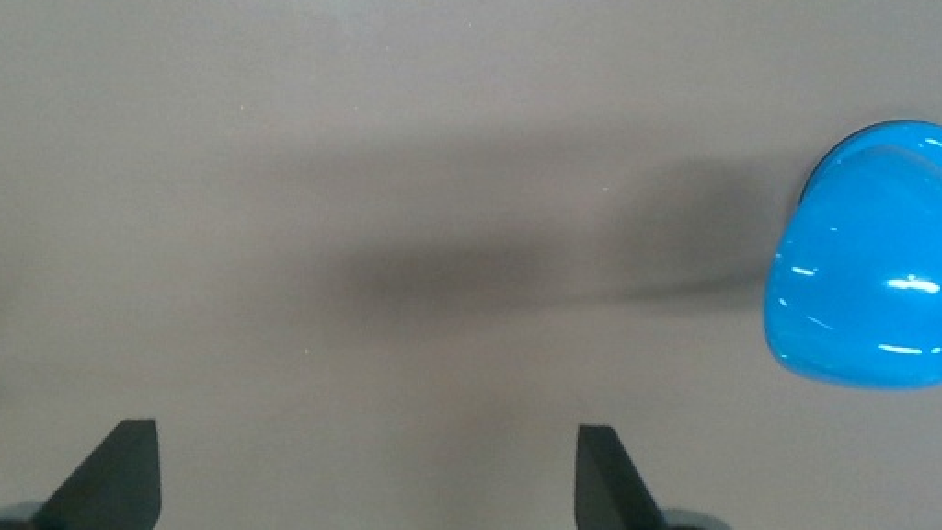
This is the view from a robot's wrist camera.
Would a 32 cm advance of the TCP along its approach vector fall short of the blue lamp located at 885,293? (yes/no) no
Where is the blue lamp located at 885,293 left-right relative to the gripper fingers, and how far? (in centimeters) I'd say 20.5 cm to the right.
